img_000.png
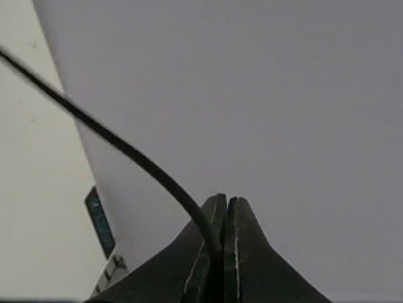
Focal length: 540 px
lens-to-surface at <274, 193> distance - 672 mm
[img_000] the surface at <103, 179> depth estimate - 730 mm
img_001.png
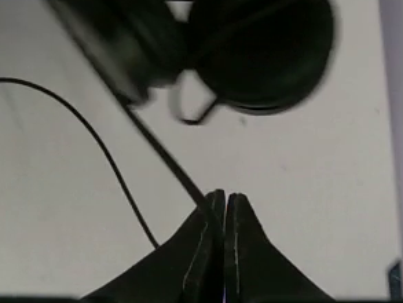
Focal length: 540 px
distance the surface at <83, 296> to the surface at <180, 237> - 36 mm
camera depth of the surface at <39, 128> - 346 mm
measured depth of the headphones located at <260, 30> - 223 mm
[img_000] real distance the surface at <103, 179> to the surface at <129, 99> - 137 mm
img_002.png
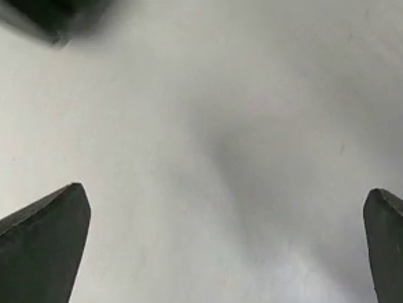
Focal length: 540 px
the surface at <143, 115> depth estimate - 209 mm
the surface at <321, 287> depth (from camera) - 186 mm
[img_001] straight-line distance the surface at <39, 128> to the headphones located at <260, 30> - 180 mm
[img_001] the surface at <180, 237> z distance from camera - 111 mm
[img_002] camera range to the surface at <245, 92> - 191 mm
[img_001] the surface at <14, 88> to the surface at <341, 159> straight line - 344 mm
